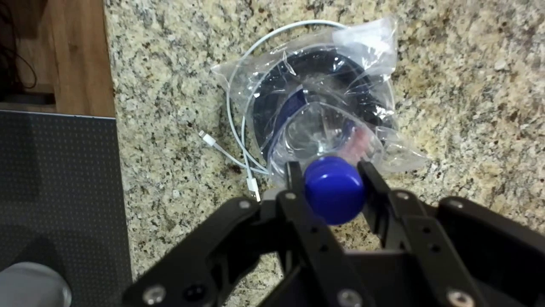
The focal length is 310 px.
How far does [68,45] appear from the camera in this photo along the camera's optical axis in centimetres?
115.4

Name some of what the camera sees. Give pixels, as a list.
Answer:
- clear bag (324, 68)
- white cable (229, 108)

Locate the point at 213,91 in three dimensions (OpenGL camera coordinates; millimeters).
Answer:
(-60, 62, -312)

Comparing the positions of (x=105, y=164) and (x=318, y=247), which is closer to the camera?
(x=318, y=247)

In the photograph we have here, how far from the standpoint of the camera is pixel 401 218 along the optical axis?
4.24 inches

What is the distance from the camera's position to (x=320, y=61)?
0.271 m

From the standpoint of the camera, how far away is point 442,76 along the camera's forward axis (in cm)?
29.5

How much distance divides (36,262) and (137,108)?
1605mm

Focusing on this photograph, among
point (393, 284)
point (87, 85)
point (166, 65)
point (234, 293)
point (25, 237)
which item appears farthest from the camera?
point (25, 237)

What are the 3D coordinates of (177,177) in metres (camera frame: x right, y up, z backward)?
(-0.106, -0.026, -0.343)

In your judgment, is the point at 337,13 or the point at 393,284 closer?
the point at 393,284

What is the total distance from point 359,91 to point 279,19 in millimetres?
99

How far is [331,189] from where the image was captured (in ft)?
0.470

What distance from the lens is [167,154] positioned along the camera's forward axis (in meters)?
0.335

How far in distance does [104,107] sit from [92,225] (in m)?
0.545

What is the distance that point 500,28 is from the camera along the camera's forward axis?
27.8 cm

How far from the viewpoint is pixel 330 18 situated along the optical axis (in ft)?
0.930

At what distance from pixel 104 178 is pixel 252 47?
4.077 ft
